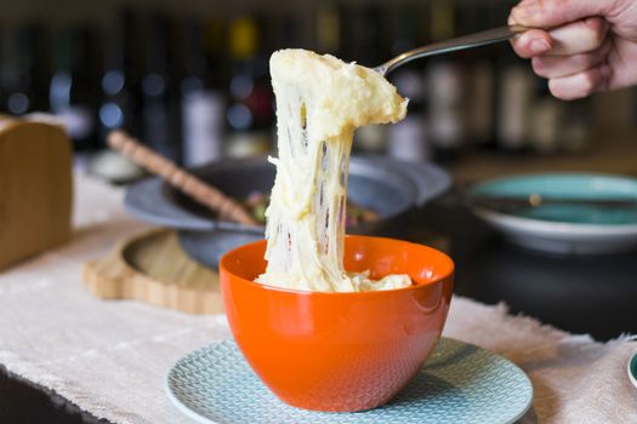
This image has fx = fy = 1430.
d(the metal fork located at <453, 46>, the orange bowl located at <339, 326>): 242 mm
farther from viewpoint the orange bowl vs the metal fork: the metal fork
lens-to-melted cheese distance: 872 mm
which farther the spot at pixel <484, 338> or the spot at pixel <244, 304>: the spot at pixel <484, 338>
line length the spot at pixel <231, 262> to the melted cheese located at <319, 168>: 79 mm
